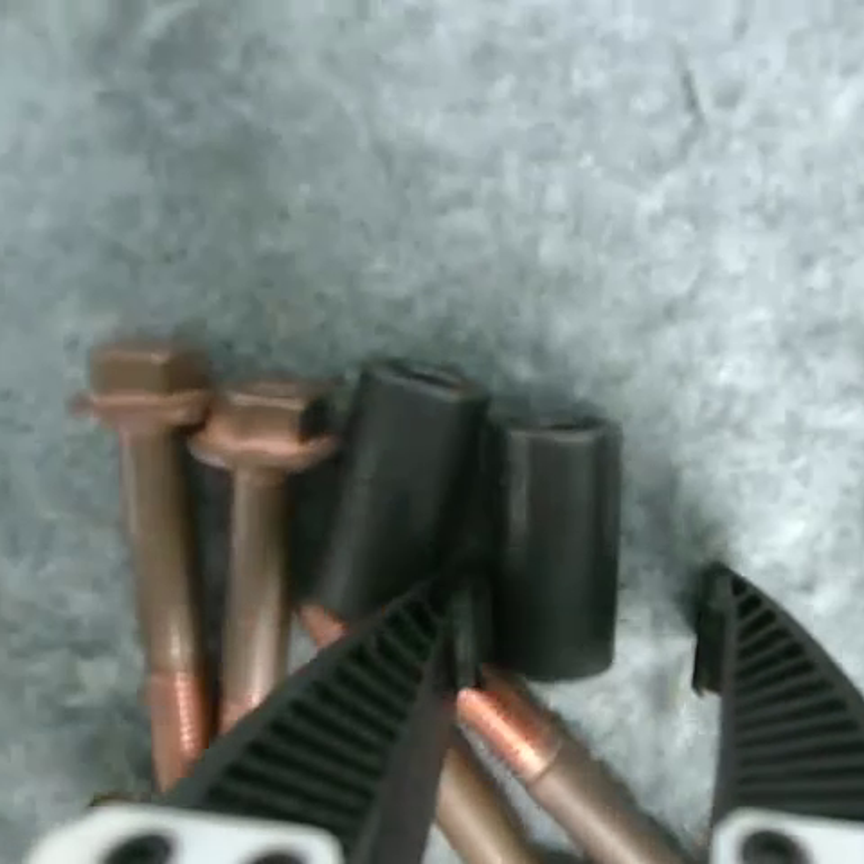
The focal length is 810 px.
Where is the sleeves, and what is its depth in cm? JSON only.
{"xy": [555, 542], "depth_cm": 10.7}
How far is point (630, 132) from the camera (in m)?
0.108
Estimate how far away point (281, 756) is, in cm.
8.4
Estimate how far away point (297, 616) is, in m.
0.120
